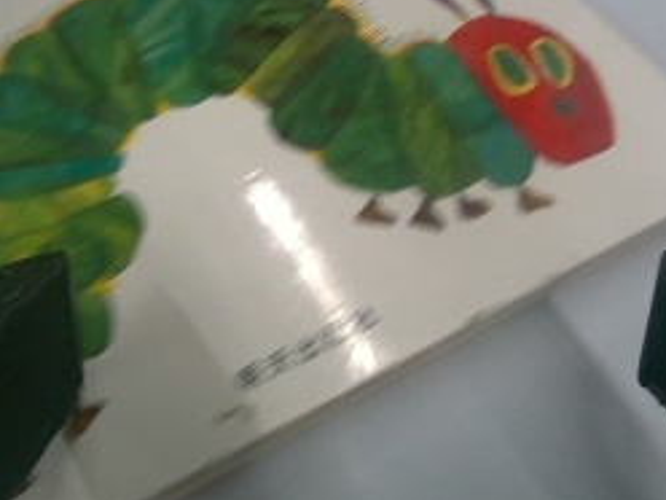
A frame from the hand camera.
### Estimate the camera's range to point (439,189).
0.112 m

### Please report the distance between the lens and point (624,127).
0.125 m

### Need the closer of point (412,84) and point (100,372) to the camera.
point (100,372)

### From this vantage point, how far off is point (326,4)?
0.127 m

